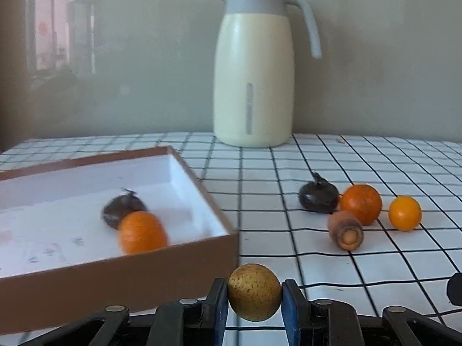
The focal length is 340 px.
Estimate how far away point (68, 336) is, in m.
0.075
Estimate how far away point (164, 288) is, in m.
0.207
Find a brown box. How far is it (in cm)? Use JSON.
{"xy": [43, 214], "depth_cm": 30.8}
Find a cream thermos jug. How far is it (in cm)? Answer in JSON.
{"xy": [254, 67], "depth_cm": 47.1}
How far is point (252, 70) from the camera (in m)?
0.472
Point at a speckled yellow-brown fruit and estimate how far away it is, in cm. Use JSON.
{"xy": [254, 286], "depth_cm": 13.6}
